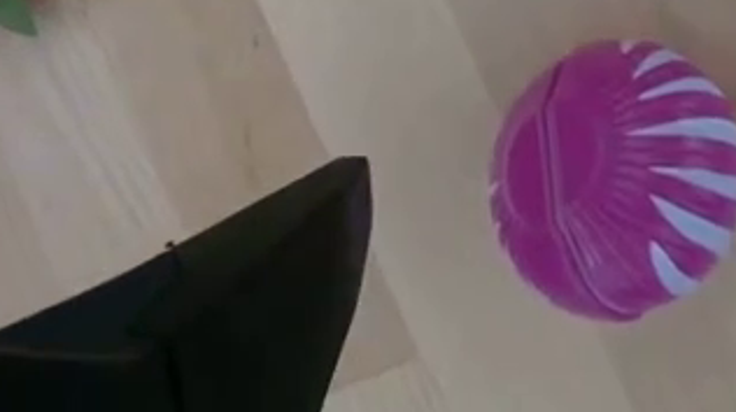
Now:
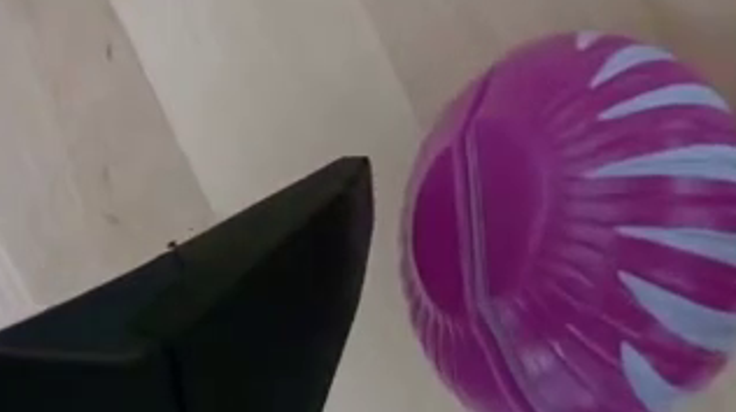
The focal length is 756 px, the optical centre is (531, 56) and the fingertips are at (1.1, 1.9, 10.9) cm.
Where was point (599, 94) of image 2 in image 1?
[638, 82]
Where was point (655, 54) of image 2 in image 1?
[673, 56]
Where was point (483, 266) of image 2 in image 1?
[560, 189]
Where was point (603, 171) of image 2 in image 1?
[639, 132]
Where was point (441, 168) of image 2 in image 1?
[528, 127]
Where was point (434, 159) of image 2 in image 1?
[523, 120]
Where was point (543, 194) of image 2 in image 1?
[599, 145]
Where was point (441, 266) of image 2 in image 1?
[528, 191]
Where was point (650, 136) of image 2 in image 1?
[671, 110]
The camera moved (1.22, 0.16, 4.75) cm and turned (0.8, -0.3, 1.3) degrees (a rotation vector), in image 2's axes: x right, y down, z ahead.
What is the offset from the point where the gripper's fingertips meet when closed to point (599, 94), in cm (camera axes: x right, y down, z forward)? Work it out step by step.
Match in image 1: (638, 82)
Lens distortion: small
Without the rotation = (638, 82) rotated by (-0.8, 0.3, -1.3) degrees = (643, 90)
Shift in x = 643 − 599 = 44 px
Pixels from centre = 643 − 531 = 112 px
Depth = (focal length × move right − pixels from centre × move ahead) ÷ shift = (756 × 1.22 − 112 × 4.75) ÷ 44 = (922.32 − 532) ÷ 44 = 390.32 ÷ 44 = 8.9 cm
Right of the camera = (x − centre x) × depth ÷ focal length = (599 − 531) × 8.9 ÷ 756 = 0.8 cm
Down from the camera = (y − centre y) × depth ÷ focal length = (94 − 56) × 8.9 ÷ 756 = 0.4 cm
From the fingertips = (right, down, depth) − fingertips = (0.8, 0.4, 8.9) − (1.1, 1.9, 10.9) = (-0.3, -1.5, -2.0) cm
Between the fingers? no
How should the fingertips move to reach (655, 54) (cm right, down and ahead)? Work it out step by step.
Match in image 1: (673, 56)
Lens distortion: small
Without the rotation = (673, 56) rotated by (-0.8, 0.3, -1.3) degrees = (677, 63)
Shift in x = 677 − 655 = 22 px
Pixels from centre = 677 − 531 = 146 px
Depth = (focal length × move right − pixels from centre × move ahead) ÷ shift = (756 × 1.22 − 146 × 4.75) ÷ 22 = (922.32 − 693.5) ÷ 22 = 228.82 ÷ 22 = 10.4 cm
Right of the camera = (x − centre x) × depth ÷ focal length = (655 − 531) × 10.4 ÷ 756 = 1.7 cm
Down from the camera = (y − centre y) × depth ÷ focal length = (54 − 56) × 10.4 ÷ 756 = 0.0 cm
From the fingertips = (right, down, depth) − fingertips = (1.7, 0.0, 10.4) − (1.1, 1.9, 10.9) = (0.6, -1.9, -0.5) cm
Between the fingers? no
